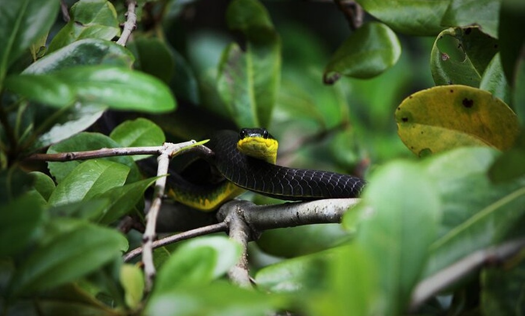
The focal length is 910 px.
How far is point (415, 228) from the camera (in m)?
0.379
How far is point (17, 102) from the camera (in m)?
0.442
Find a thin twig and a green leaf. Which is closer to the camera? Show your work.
Thin twig: at (155, 208), depth ≈ 45.9 cm
Green leaf: at (118, 88), depth ≈ 41.0 cm
Comparison: 41.0 < 45.9
Answer: green leaf
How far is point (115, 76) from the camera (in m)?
0.415
